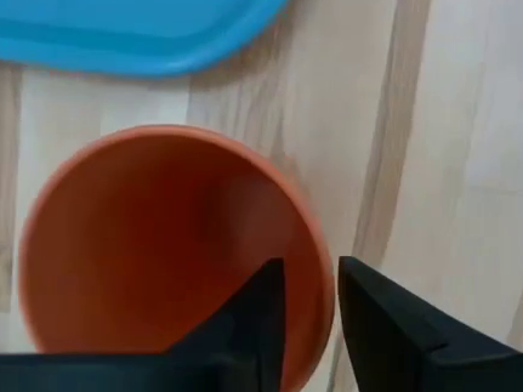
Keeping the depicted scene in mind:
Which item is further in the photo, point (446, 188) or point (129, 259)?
point (446, 188)

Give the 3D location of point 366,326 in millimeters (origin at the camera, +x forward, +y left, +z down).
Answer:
(80, -22, 27)

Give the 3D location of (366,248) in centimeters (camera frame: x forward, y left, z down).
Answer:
(17.8, -4.8, 2.4)

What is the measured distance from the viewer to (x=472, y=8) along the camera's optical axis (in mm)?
159

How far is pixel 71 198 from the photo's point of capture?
0.331ft

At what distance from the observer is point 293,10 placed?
0.171 meters

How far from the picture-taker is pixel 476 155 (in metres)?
0.166

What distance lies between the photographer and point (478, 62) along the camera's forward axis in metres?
0.161

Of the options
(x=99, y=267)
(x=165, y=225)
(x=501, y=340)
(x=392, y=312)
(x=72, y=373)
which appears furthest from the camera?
(x=501, y=340)

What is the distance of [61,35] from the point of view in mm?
186

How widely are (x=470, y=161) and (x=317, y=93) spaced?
0.237 ft

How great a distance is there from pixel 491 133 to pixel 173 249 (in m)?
0.141

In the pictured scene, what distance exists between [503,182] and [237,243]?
4.67 inches

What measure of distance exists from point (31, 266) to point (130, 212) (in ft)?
0.117

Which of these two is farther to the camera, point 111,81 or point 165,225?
point 111,81

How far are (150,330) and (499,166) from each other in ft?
0.503

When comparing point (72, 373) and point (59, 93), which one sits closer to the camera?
point (72, 373)

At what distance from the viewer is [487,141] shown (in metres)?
0.164

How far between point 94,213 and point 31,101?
120 mm

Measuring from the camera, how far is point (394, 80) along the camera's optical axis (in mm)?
168

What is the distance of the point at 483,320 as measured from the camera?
0.569ft

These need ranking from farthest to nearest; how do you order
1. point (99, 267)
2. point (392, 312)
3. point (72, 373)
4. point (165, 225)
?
point (165, 225) → point (99, 267) → point (392, 312) → point (72, 373)

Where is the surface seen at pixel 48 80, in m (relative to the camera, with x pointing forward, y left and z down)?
(0.194, 0.103, -0.056)
